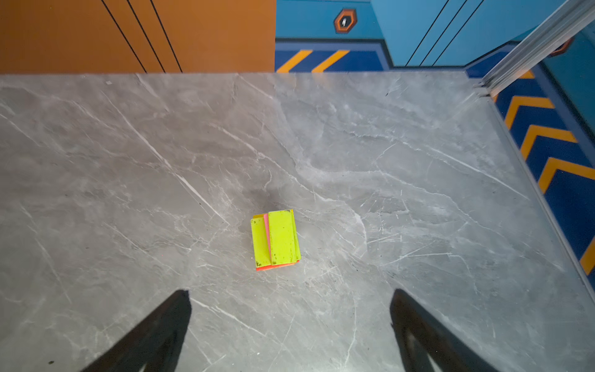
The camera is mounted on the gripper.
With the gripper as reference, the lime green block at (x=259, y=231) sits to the left.
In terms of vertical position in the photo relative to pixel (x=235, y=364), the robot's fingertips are further up.
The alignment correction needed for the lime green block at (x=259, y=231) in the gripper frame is 3.9 centimeters to the left and 9.7 centimeters down.
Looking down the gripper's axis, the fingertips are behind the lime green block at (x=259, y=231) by 16.6 centimeters.
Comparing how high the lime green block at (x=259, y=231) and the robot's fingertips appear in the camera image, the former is higher.
